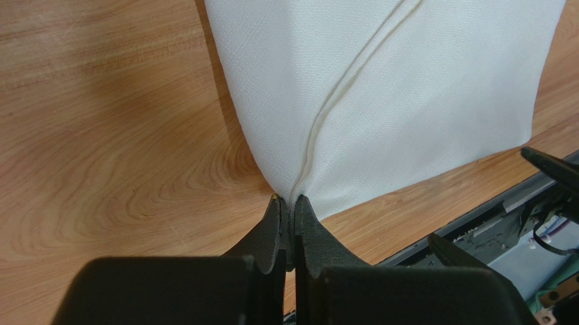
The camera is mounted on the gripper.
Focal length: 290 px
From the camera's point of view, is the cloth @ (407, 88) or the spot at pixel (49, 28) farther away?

The cloth @ (407, 88) is the farther one.

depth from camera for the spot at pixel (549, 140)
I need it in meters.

Somewhere near 0.321 m.

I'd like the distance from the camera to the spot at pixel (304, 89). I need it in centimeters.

The spot at pixel (304, 89) sits about 14.7 cm away.

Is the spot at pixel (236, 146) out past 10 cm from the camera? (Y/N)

Y.

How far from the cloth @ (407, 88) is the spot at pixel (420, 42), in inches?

The distance is about 1.0 in.

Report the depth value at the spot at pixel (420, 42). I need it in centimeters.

Roughly 16.6 cm from the viewpoint.

